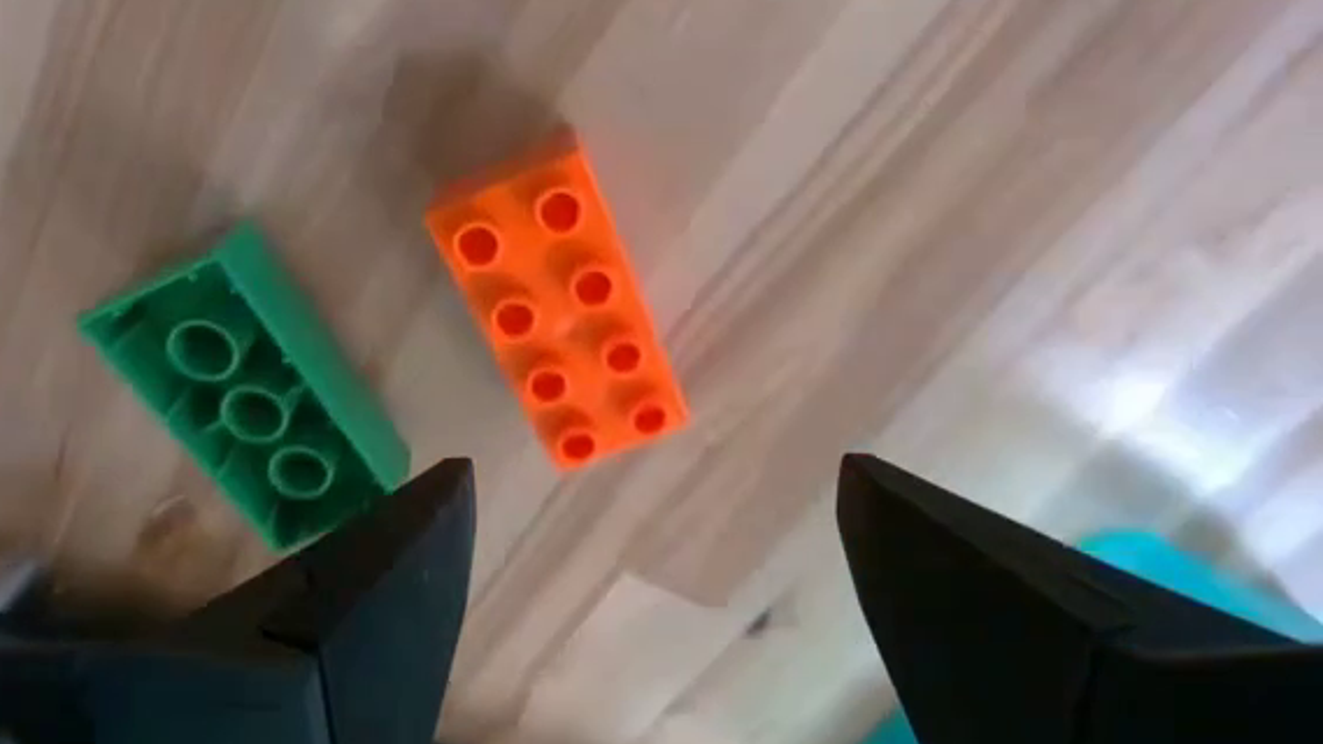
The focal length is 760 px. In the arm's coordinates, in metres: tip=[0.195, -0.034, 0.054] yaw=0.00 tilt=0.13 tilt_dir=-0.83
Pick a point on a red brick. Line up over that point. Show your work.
Red brick: at (559, 305)
Going straight down, the gripper lands at: (629, 362)
Error right in the image ≈ -0.013 m
Error up in the image ≈ 0.011 m
Image right, in the arm's axes = (cos(yaw), sin(yaw)) = (cos(0.00), sin(0.00)) = (1.000, 0.000)
Image up, in the arm's axes = (-sin(yaw), cos(yaw)) = (0.000, 1.000)
Move = error right × image right + error up × image up = -0.013 × (1.000, 0.000) + 0.011 × (0.000, 1.000) = (-0.013, 0.011) m
New position = tip + move = (0.195, -0.034) + (-0.013, 0.011) = (0.182, -0.023) m
Distance to move = √((-0.013)² + 0.011²) = 0.017 m
Already lined up (within 0.02 m)? 0.017 < 0.02, so yes
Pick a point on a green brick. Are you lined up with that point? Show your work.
Green brick: at (245, 391)
Going straight down, the gripper lands at: (629, 362)
Error right in the image ≈ -0.076 m
Error up in the image ≈ -0.008 m
Image right, in the arm's axes = (cos(yaw), sin(yaw)) = (cos(0.00), sin(0.00)) = (1.000, 0.000)
Image up, in the arm's axes = (-sin(yaw), cos(yaw)) = (0.000, 1.000)
Move = error right × image right + error up × image up = -0.076 × (1.000, 0.000) + (-0.008) × (0.000, 1.000) = (-0.076, -0.008) m
New position = tip + move = (0.195, -0.034) + (-0.076, -0.008) = (0.119, -0.042) m
Distance to move = √((-0.076)² + (-0.008)²) = 0.076 m
Lined up (within 0.02 m)? 0.076 ≥ 0.02, so no
